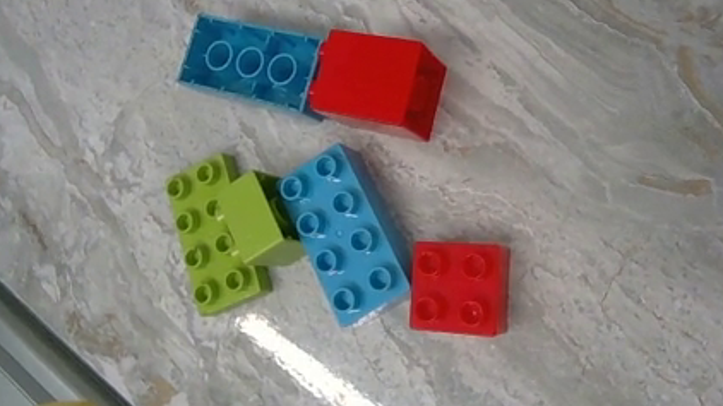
**In this photo, which way must the red lego at (377,83) travel vertically to reach the blue brick at (358,250): up or down?
Options: down | up**
down

**Is the blue brick at (358,250) too wide to fit between gripper fingers opened all the way to 8 cm?
Options: No | Yes**
No

**If the fingers spread to 6 cm, is the red lego at (377,83) too wide for them?
Options: No | Yes**
No

